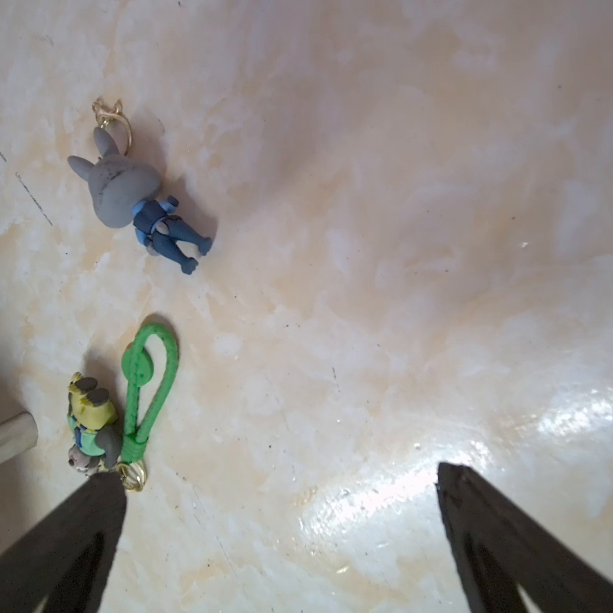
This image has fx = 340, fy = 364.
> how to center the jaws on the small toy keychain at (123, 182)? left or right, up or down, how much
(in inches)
Left by 2.9 inches, then up by 2.5 inches
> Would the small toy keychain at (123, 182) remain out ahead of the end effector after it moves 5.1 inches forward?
No
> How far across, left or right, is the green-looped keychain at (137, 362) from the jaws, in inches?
Left by 3.4 inches
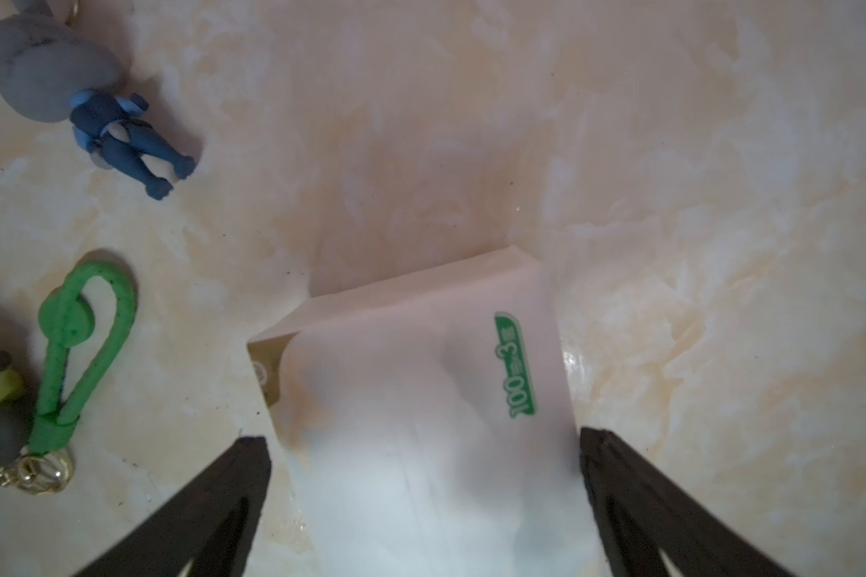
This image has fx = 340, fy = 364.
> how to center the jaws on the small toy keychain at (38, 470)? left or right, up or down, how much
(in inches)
Left by 7.3 inches, then down by 2.6 inches
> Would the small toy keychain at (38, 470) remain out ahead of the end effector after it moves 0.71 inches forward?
Yes
